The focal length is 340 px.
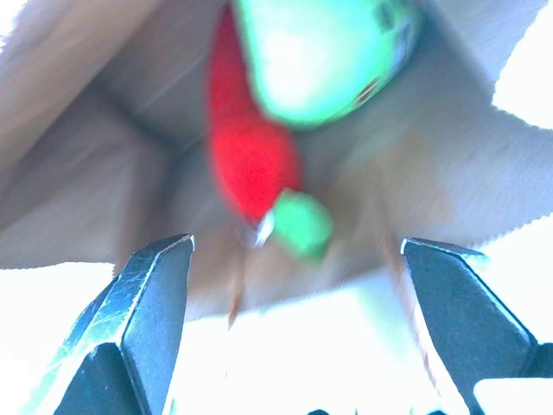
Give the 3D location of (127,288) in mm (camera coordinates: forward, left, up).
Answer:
(69, 29, -16)

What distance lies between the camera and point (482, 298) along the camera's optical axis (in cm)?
6.9

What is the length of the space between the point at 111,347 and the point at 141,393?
0.047 feet

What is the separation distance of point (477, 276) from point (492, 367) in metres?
0.02

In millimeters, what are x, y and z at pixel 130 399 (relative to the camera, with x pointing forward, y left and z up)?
(64, 27, -36)

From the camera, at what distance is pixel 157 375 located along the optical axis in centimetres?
7.1

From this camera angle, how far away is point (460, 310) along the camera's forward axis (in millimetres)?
77

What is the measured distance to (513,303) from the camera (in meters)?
0.06

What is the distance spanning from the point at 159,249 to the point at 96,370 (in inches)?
1.26

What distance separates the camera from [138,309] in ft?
0.21

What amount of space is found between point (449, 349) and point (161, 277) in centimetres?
7.2

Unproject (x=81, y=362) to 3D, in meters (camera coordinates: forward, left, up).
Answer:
(0.055, 0.031, -0.025)

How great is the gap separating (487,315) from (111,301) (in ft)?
0.25

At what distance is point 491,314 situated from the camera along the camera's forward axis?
0.220ft

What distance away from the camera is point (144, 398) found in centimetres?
6.6

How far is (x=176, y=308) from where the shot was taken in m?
0.09

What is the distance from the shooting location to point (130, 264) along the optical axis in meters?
0.08
